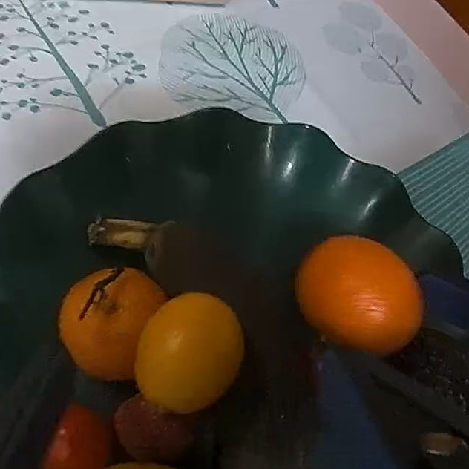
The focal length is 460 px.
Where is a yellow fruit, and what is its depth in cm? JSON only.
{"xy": [191, 346], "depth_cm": 12.2}
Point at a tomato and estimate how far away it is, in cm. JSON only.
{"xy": [79, 450], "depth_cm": 12.9}
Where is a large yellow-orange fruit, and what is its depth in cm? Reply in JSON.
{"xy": [360, 293], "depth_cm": 13.5}
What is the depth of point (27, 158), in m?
0.199
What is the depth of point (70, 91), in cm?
22.0
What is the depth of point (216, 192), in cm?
19.9
